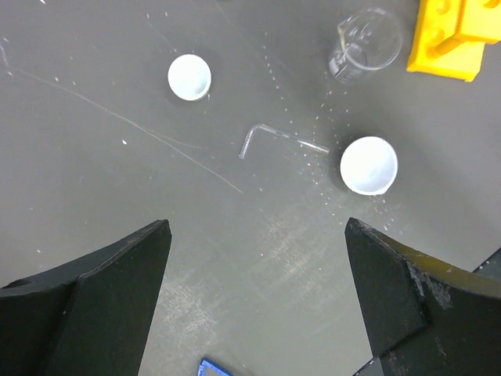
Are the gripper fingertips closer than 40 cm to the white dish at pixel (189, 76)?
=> Yes
